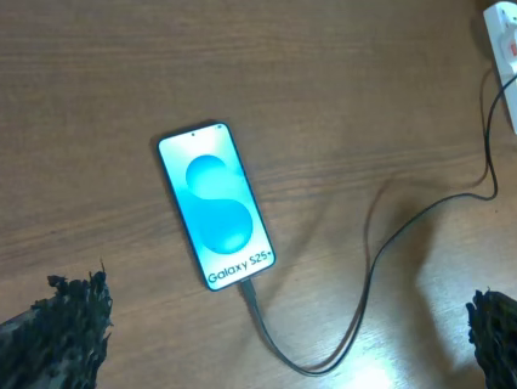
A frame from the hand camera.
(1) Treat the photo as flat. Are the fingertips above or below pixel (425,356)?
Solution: above
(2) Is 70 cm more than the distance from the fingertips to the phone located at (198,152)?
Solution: yes
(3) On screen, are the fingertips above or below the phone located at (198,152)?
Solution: below
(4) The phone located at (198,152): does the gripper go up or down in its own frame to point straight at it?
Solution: down
